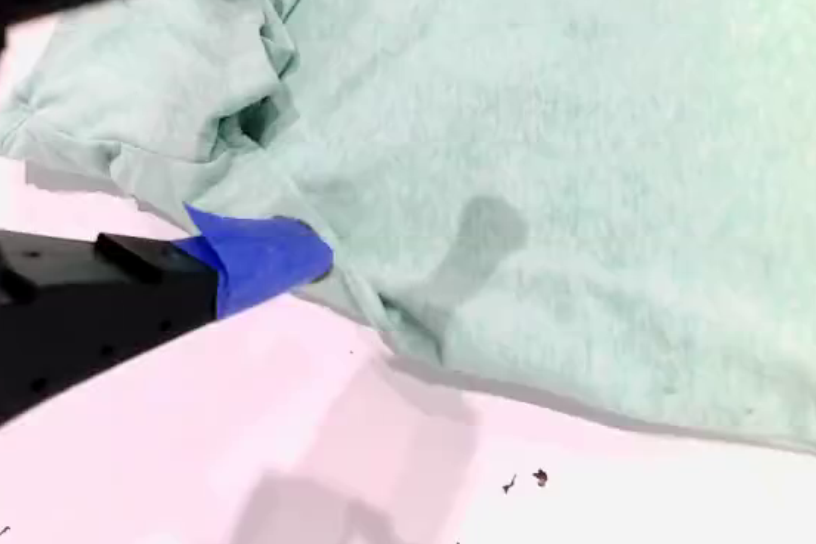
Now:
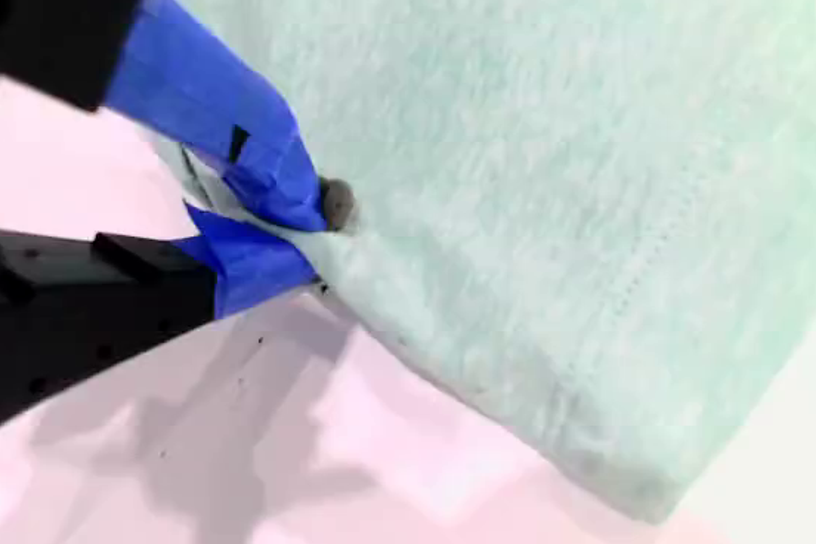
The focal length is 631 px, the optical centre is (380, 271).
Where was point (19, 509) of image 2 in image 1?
out of view
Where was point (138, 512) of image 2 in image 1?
out of view
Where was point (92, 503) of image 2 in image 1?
out of view
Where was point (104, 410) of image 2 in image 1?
out of view
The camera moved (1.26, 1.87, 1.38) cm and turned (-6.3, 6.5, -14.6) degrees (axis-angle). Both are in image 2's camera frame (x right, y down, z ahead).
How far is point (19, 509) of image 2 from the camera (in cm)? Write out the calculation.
In image 1: out of view, so can't triangulate
Depth by eye ≈ 11.9 cm
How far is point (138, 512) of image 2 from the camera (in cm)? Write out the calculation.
In image 1: out of view, so can't triangulate
Depth by eye ≈ 11.1 cm
